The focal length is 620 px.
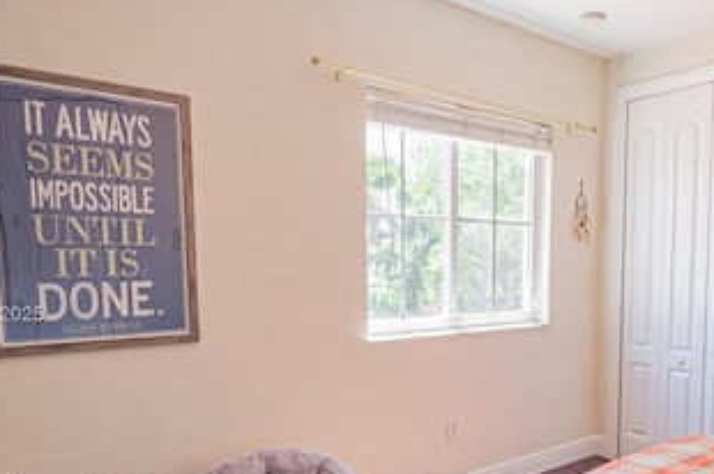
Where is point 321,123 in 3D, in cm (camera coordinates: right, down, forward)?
(-12, -49, 291)

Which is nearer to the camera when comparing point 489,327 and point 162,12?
point 162,12

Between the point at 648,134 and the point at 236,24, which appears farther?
the point at 648,134

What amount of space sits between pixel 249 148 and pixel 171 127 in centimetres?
30

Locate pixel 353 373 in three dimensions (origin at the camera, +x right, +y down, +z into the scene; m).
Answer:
(0.00, 0.66, 2.97)

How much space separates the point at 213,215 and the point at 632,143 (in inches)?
101

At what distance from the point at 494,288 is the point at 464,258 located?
12.0 inches

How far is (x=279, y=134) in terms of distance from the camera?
111 inches

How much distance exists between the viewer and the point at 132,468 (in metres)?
2.49

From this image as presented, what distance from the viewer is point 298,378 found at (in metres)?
2.83

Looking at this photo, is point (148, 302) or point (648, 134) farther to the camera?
point (648, 134)

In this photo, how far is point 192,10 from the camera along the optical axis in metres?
2.68

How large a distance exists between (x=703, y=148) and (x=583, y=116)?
78 cm

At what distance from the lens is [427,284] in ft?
10.8

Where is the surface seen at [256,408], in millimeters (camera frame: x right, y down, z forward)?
(-405, 745, 2727)

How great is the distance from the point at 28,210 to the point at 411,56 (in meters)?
1.75

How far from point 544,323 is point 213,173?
207 centimetres

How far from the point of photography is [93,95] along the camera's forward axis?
2.47 metres

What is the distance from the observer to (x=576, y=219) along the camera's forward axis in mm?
3755

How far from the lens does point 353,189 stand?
117 inches

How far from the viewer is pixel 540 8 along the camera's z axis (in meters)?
3.29
